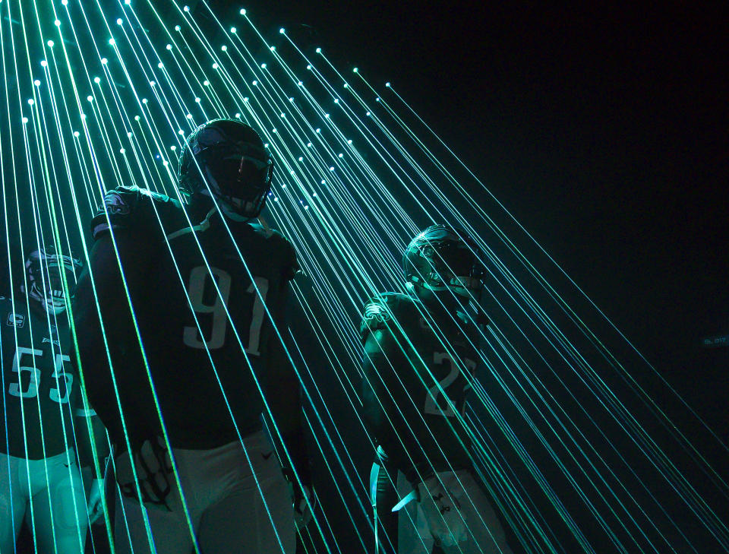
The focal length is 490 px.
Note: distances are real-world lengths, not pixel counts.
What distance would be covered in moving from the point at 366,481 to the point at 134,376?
3.43m

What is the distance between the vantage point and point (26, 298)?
3621 mm

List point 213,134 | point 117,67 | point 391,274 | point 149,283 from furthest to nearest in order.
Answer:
1. point 391,274
2. point 117,67
3. point 213,134
4. point 149,283

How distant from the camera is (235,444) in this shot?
1969 millimetres

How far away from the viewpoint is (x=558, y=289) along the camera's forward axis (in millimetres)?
5180

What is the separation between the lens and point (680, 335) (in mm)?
4762

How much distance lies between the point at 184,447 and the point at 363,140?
4.46 metres

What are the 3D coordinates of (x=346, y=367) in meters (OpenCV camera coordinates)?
(-0.18, 0.90, 4.91)

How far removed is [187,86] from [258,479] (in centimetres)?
403

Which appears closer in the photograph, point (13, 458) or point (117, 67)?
point (13, 458)

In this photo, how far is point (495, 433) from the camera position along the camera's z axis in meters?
5.27

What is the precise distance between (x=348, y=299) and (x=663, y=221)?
3278 mm

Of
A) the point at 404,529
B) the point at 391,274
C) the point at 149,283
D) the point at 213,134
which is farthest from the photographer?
the point at 391,274

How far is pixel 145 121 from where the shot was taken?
15.3ft

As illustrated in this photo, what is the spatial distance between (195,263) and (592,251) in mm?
4359

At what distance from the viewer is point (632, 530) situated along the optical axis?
4.56 m

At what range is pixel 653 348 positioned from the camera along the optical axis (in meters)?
4.80

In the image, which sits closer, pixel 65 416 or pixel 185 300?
pixel 185 300

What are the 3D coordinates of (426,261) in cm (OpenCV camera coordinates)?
(48, -12, 387)

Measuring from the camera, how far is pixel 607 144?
5211 millimetres

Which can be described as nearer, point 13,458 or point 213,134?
point 213,134

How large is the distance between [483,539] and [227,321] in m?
1.94

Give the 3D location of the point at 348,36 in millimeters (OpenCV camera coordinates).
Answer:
(-171, -2523, 5180)
